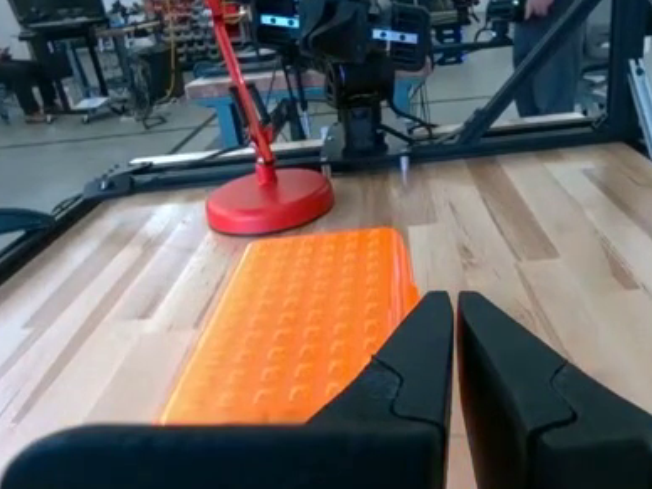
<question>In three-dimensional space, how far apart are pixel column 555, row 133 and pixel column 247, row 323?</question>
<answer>587 mm.</answer>
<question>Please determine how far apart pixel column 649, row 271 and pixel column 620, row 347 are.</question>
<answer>113 mm.</answer>
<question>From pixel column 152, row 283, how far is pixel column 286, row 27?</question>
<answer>295 mm.</answer>
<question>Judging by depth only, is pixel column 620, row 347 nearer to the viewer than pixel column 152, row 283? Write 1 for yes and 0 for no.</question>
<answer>1</answer>
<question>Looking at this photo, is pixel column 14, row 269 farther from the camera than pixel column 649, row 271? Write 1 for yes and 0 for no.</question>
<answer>1</answer>
